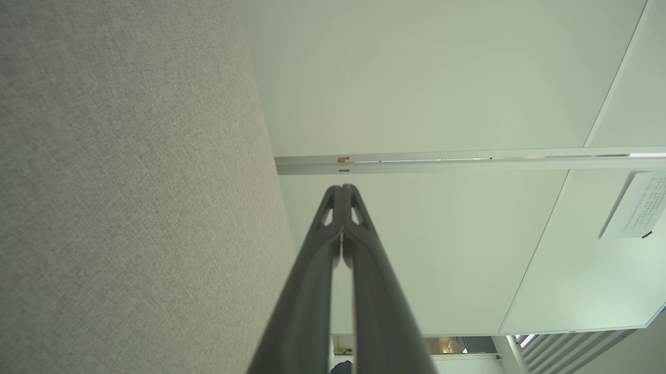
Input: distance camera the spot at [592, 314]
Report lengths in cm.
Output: 106.6 cm.
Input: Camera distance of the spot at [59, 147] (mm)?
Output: 125 mm.
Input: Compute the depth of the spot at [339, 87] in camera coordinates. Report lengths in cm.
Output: 69.4 cm.
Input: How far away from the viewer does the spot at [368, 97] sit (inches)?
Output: 27.7 in.
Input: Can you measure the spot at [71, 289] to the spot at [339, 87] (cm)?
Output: 66.4 cm.
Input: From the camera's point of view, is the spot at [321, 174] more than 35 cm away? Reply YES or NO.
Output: YES.
